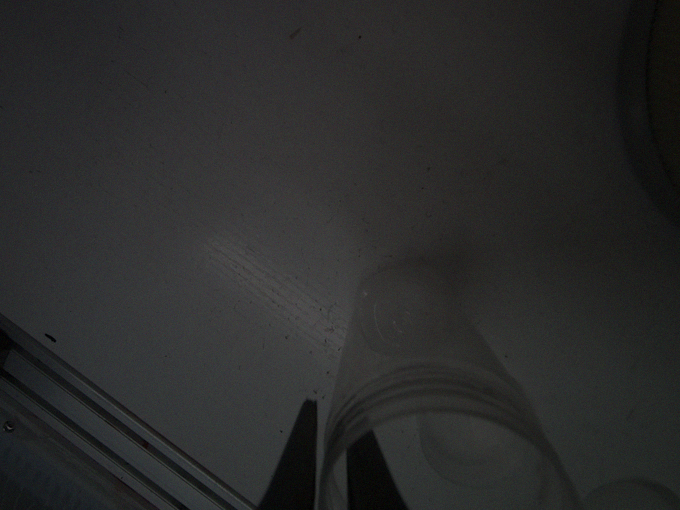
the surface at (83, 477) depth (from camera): 24.3 centimetres
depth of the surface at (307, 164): 17.7 centimetres
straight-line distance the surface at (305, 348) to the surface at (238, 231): 8.8 centimetres
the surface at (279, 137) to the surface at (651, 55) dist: 18.7 centimetres
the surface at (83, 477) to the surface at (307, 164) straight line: 31.6 centimetres
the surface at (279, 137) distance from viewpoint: 17.6 centimetres
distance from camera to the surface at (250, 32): 16.6 centimetres
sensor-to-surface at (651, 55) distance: 13.5 centimetres
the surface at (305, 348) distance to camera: 20.1 centimetres
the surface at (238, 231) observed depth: 19.0 centimetres
